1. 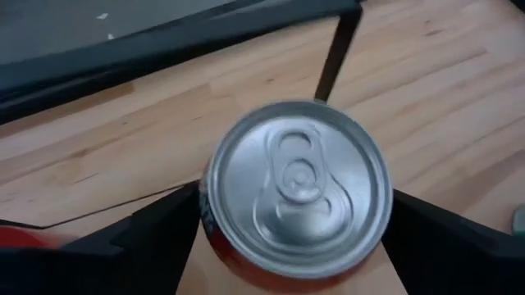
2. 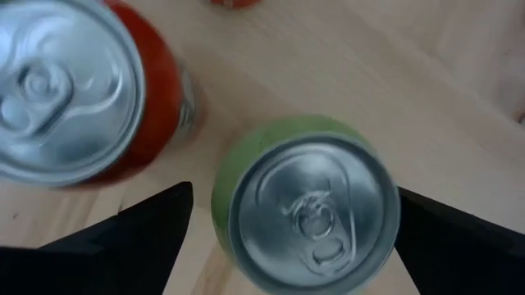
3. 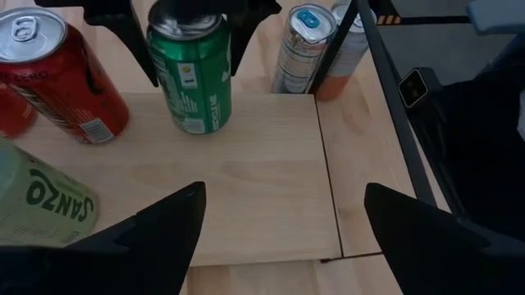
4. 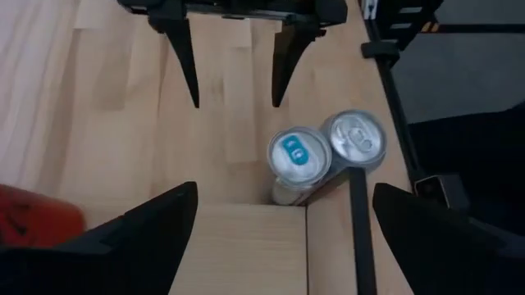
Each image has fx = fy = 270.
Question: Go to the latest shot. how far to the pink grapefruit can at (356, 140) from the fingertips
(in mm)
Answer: About 149 mm.

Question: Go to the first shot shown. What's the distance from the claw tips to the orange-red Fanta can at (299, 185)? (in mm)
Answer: About 31 mm.

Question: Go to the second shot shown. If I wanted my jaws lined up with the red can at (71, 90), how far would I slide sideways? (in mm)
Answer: 61 mm left.

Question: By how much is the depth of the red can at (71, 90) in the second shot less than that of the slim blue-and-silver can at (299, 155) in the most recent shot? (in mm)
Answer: 145 mm.

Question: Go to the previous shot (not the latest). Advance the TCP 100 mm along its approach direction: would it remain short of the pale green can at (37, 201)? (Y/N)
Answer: N.

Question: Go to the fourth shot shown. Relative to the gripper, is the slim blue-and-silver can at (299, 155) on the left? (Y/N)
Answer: N.

